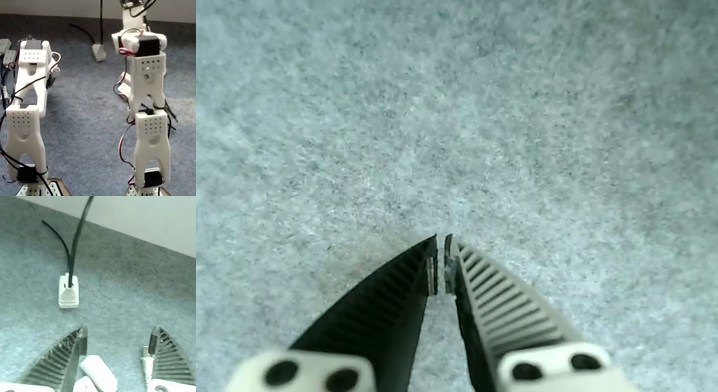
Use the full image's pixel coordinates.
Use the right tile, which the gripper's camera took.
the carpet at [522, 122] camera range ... 12.1cm.
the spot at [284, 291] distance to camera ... 15.6cm.
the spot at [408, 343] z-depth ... 9.7cm.
